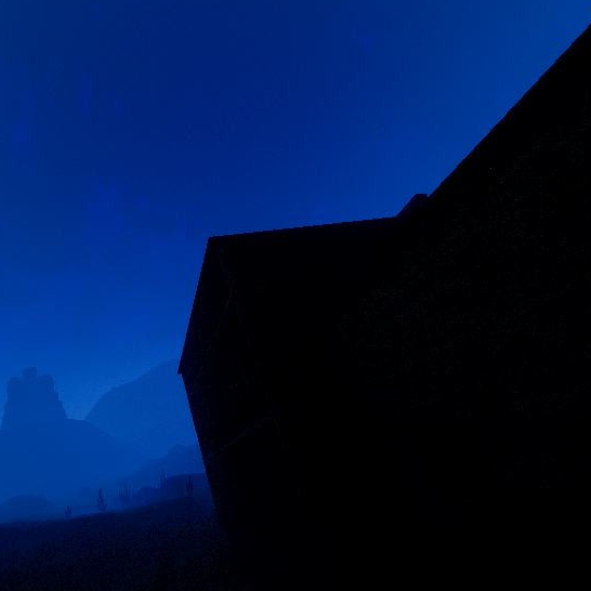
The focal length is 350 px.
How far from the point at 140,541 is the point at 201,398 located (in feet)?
62.1

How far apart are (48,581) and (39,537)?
2369cm

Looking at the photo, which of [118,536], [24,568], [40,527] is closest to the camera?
[24,568]

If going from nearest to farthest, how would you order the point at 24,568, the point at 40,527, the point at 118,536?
the point at 24,568 → the point at 118,536 → the point at 40,527

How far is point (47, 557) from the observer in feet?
90.9

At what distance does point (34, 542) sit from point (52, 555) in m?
11.2

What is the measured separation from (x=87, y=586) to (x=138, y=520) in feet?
75.4

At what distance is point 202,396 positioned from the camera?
63.0 feet

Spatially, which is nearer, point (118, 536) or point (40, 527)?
point (118, 536)

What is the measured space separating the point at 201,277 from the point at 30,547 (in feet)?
125

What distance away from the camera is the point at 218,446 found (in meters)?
17.9

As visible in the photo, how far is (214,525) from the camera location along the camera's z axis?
30.9 meters

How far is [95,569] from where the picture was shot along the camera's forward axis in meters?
22.4

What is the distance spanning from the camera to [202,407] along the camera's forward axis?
65.2 feet

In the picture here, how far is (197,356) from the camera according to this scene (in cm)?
1867

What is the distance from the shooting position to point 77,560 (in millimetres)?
26224

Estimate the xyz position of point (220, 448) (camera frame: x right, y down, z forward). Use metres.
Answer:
(-3.99, 7.84, 17.48)

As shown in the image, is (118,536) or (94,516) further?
(94,516)

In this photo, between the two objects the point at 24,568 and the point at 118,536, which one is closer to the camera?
the point at 24,568

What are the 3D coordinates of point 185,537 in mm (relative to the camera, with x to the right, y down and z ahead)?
(-9514, 20410, 29229)

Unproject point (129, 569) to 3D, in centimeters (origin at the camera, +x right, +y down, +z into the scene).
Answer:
(-1103, 1796, 2267)

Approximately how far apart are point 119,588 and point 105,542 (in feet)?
52.4

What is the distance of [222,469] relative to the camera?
18012mm
